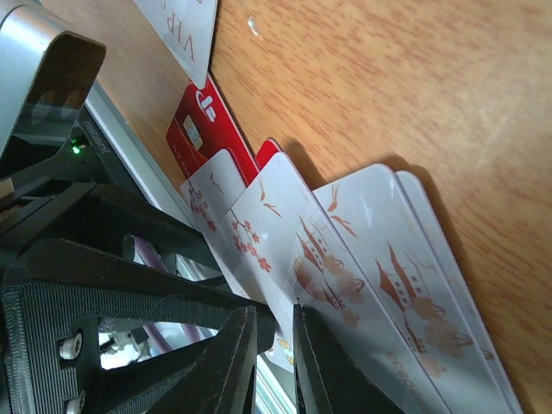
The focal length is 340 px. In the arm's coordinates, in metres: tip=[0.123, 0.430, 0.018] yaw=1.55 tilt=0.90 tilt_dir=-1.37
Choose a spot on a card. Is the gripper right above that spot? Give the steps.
Card: at (366, 206)
Where the gripper would land: (296, 310)
Error right in the picture ≈ 0.016 m
Error up in the picture ≈ 0.046 m
Picture right, in the arm's axes = (cos(yaw), sin(yaw)) = (cos(1.55), sin(1.55)) = (0.021, 1.000)
Picture up, in the arm's axes = (-sin(yaw), cos(yaw)) = (-1.000, 0.021)
Move = error right · picture right + error up · picture up = 0.016 · (0.021, 1.000) + 0.046 · (-1.000, 0.021) = (-0.046, 0.017) m
New position = tip + move = (0.123, 0.430) + (-0.046, 0.017) = (0.077, 0.447) m
Length of the move = √((-0.046)² + 0.017²) = 0.049 m
Lined up (within 0.02 m)? 0.049 ≥ 0.02, so no
